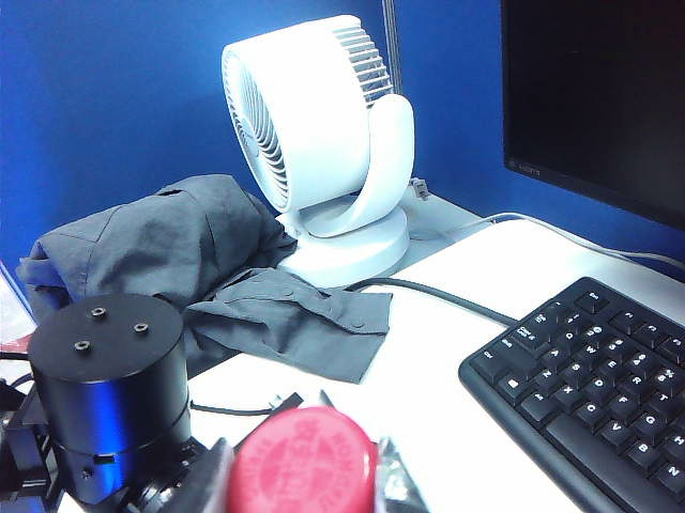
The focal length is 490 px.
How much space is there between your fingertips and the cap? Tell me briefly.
0.5 centimeters, roughly.
